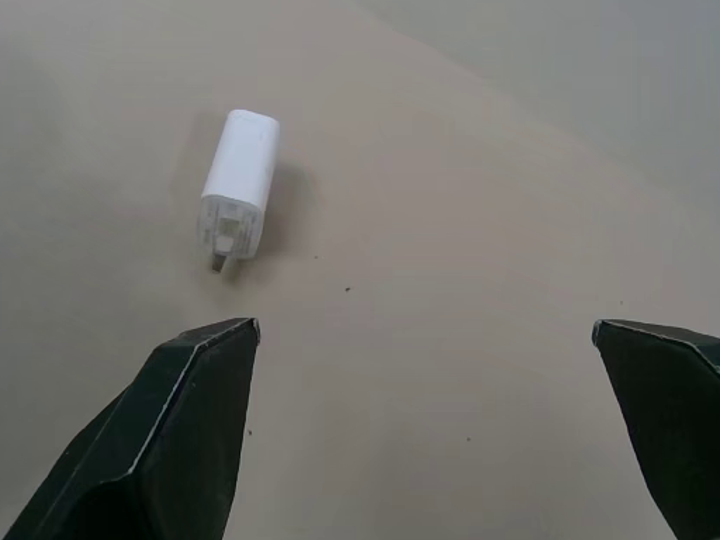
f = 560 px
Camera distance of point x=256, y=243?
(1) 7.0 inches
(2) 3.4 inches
(1) 7.0 inches
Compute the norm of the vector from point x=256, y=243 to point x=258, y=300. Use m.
0.018 meters
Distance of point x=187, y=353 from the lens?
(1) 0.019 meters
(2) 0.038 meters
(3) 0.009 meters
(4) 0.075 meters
(4) 0.075 meters
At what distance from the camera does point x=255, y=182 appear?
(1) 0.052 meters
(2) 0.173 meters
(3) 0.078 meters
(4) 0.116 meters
(2) 0.173 meters
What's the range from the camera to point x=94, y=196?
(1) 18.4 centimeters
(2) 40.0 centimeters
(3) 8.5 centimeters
(1) 18.4 centimeters
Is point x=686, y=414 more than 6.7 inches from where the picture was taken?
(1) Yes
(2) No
(2) No
